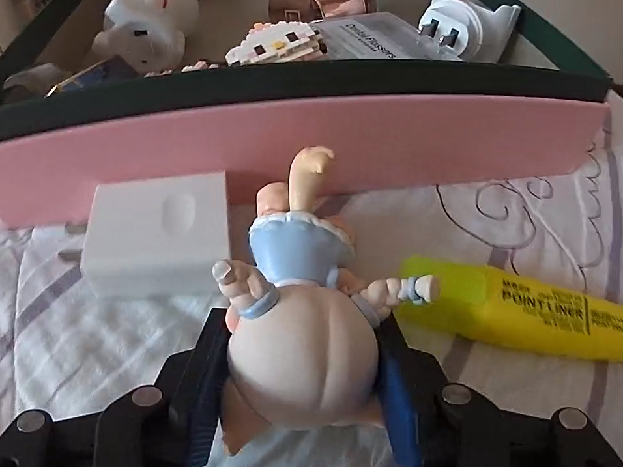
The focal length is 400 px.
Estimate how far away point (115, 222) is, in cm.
12.5
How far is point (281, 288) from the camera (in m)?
0.097
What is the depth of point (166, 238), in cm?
12.2
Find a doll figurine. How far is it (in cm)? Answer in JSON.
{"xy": [304, 318], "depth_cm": 9.1}
